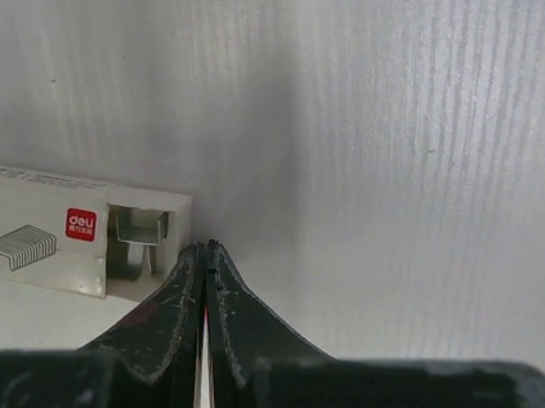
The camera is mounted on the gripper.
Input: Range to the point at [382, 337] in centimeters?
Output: Somewhere near 15.6 cm.
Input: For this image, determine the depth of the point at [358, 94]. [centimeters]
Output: Around 13.0 cm.
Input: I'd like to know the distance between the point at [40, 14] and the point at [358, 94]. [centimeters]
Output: Roughly 8.8 cm in a straight line.
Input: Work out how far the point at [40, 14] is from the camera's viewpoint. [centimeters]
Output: 12.9 cm, roughly.
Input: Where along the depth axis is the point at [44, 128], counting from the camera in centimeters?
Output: That's 14.0 cm.
